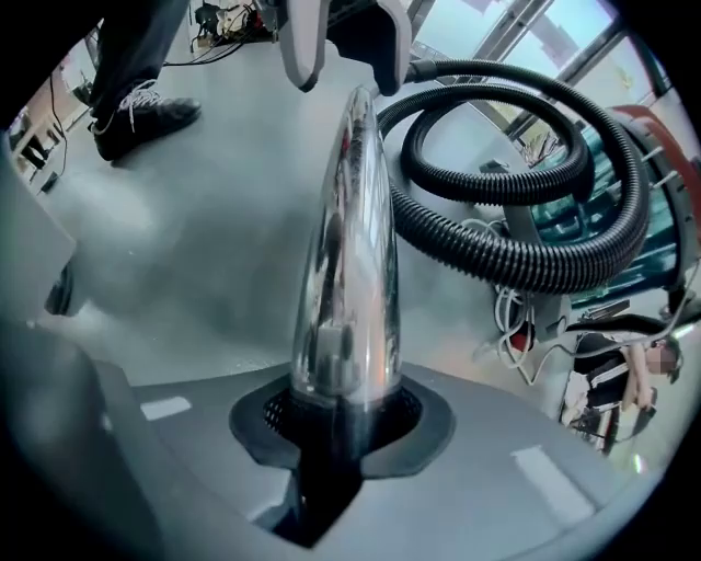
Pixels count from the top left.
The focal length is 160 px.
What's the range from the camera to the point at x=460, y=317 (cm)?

18.8 centimeters.

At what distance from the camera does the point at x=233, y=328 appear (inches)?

5.0 inches.

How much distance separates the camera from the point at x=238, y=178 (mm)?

165 millimeters.

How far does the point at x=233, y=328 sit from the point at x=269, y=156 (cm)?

21.0 centimeters.

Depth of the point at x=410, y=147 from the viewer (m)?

0.198 meters.

